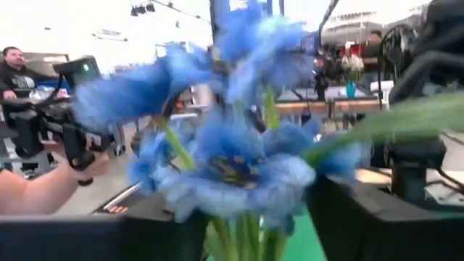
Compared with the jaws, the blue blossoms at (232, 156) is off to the left.
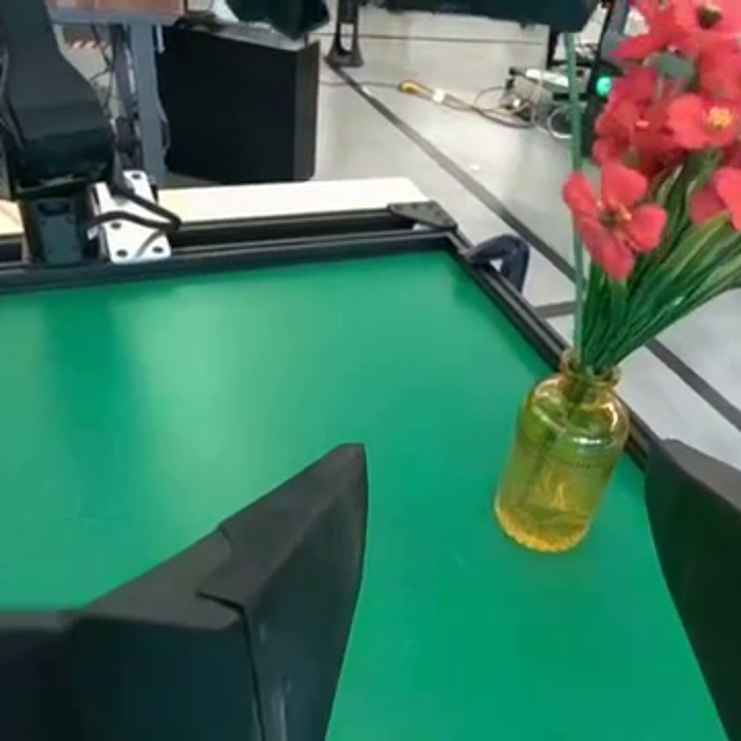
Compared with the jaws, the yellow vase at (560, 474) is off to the right.
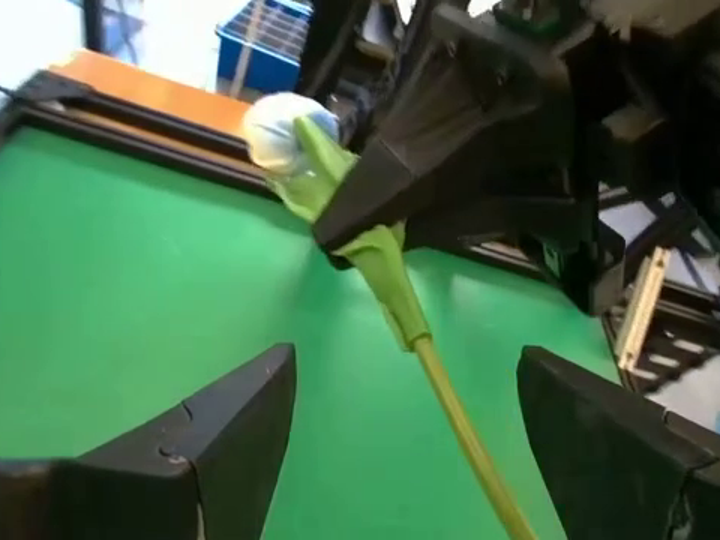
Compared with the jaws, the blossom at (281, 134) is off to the left.
